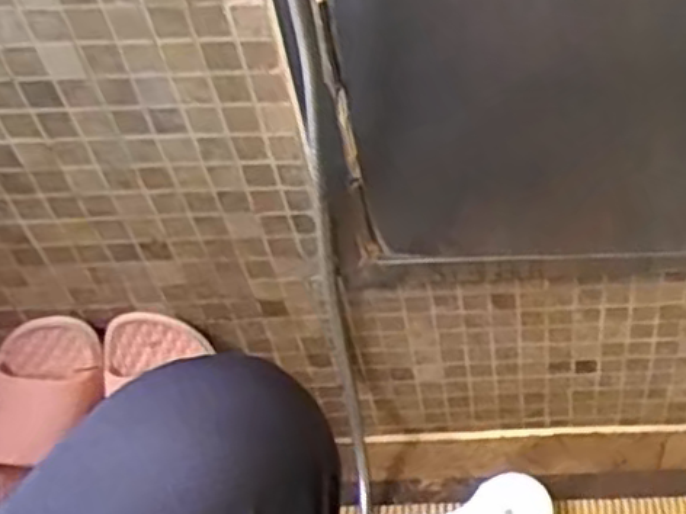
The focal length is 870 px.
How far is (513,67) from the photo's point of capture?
2.156 feet

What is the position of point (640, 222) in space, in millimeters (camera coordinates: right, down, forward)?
(266, -32, 743)

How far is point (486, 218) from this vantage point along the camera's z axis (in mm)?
767

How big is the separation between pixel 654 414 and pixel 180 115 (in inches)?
23.46

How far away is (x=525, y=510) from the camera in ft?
2.869

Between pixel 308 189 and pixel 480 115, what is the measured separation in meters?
0.163

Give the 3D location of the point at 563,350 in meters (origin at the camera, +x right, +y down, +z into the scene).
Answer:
(0.233, 0.099, 0.891)

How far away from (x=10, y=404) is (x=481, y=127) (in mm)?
533

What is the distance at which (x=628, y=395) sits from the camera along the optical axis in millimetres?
932

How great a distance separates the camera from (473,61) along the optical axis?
65.4 cm

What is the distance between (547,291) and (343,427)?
320 millimetres

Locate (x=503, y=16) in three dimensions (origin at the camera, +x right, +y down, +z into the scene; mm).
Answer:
(118, -174, 624)

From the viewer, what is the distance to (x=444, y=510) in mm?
923

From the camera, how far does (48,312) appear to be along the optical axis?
3.073ft

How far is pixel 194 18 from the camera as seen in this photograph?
66.9 cm

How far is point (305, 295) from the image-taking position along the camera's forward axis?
0.873 metres

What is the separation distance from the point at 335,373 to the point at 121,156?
0.328 meters
